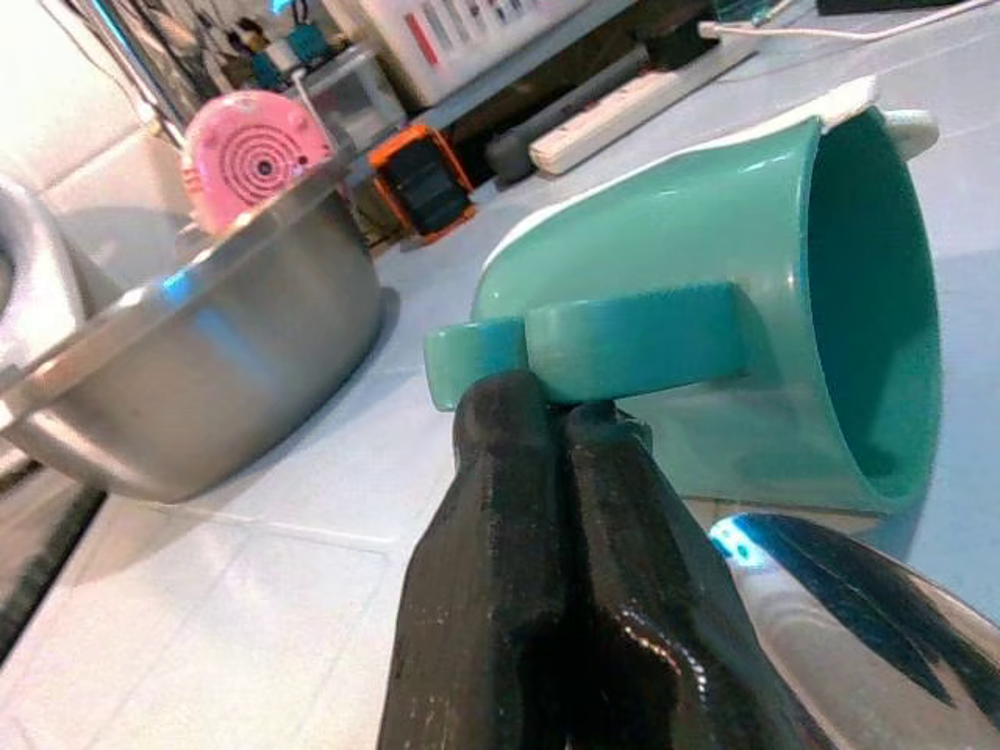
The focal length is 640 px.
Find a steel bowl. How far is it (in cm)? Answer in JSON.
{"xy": [178, 358], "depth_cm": 31.5}
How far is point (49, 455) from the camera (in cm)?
33.1
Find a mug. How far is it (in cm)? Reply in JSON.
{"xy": [738, 289], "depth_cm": 10.3}
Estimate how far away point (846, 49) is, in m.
0.39
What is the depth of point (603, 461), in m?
0.07
